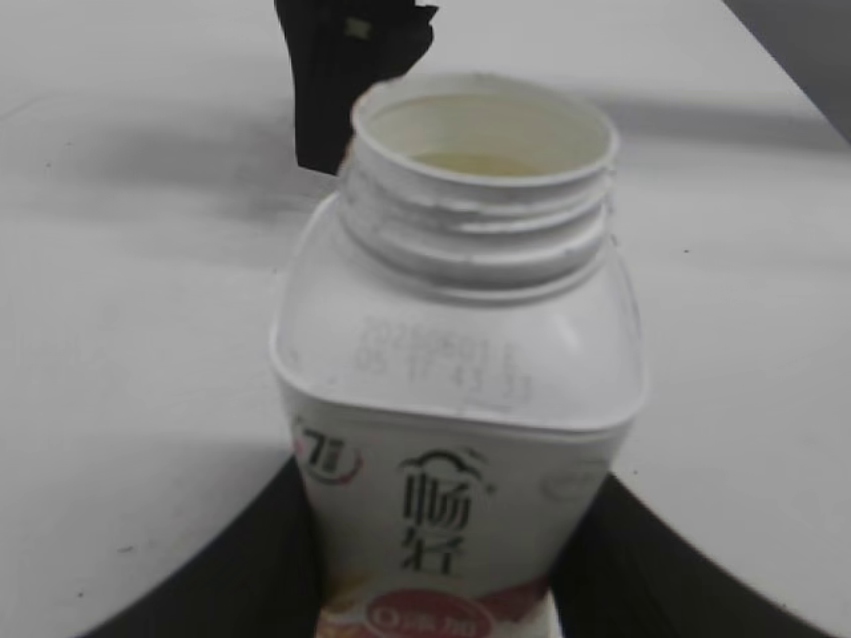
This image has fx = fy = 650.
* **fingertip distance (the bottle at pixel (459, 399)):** 44 mm
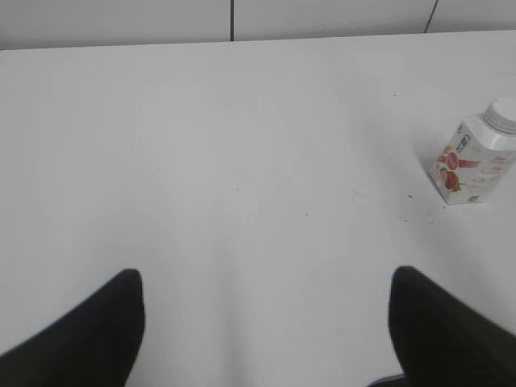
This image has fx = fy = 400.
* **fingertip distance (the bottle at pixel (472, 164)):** 342 mm
